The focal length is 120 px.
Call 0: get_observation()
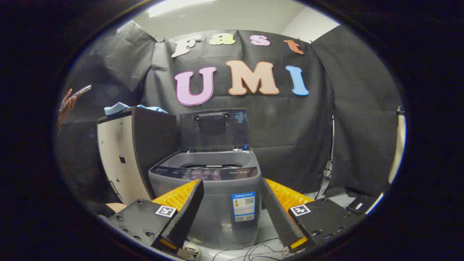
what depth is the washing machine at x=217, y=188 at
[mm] 257
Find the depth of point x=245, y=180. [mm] 267
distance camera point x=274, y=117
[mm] 721
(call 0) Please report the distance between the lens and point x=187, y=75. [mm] 685
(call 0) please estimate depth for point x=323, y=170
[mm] 788
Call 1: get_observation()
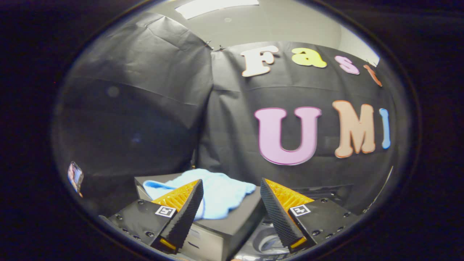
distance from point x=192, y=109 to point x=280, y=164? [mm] 541
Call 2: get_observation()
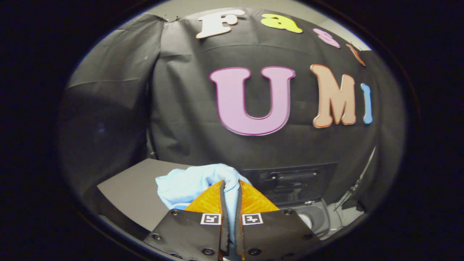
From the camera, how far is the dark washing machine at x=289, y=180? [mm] 334
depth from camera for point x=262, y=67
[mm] 369
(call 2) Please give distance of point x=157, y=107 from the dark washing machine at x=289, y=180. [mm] 643
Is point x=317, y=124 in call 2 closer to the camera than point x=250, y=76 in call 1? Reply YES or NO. YES
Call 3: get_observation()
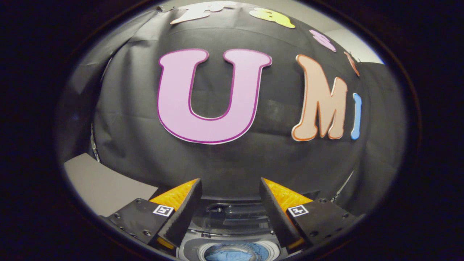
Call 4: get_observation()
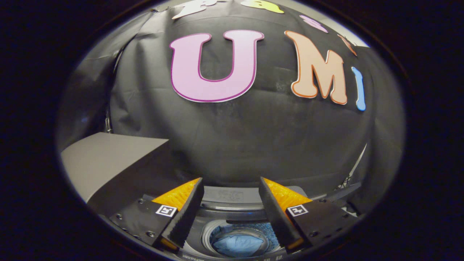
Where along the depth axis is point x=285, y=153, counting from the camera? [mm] 384
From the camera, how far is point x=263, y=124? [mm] 349
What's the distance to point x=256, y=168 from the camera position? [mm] 404
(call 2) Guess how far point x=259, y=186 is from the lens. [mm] 359
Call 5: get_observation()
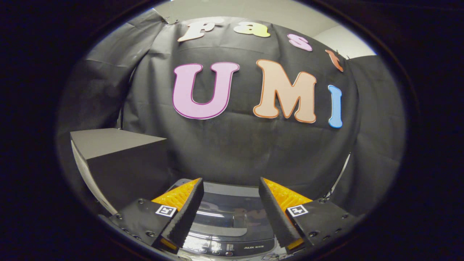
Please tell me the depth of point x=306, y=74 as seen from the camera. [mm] 432
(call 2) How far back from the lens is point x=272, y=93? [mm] 392
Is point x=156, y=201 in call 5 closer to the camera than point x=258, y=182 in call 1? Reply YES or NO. YES
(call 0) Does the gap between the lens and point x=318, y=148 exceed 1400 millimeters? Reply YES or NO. NO
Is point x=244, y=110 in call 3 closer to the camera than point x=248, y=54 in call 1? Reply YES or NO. YES
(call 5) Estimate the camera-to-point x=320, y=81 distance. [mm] 438
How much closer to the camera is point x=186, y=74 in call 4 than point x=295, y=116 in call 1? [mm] 206
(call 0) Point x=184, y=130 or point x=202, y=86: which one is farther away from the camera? point x=202, y=86
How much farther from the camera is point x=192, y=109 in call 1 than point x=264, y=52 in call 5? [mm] 173
